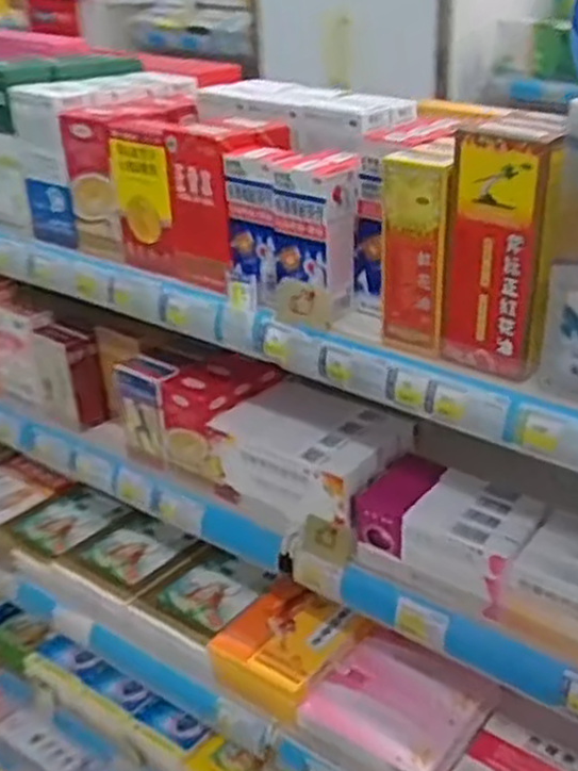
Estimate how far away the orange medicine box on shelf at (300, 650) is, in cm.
89.0
